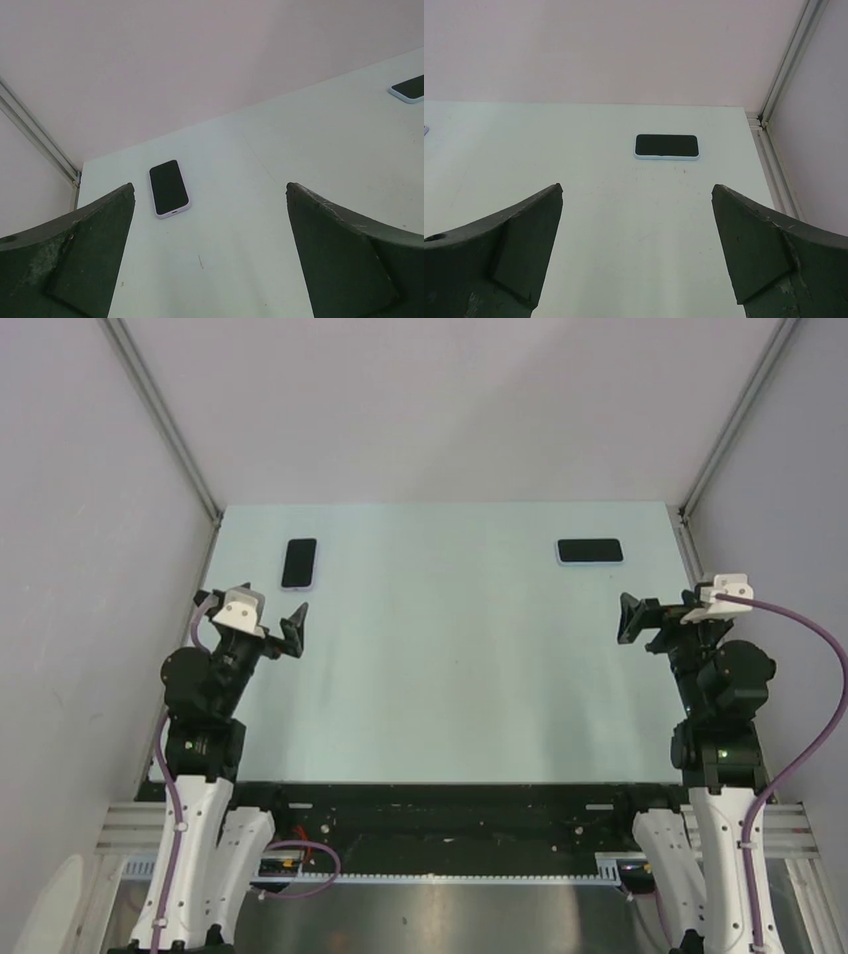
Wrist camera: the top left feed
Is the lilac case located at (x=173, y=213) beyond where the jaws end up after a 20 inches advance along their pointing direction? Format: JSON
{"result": false}
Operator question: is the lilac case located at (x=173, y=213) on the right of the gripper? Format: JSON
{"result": false}
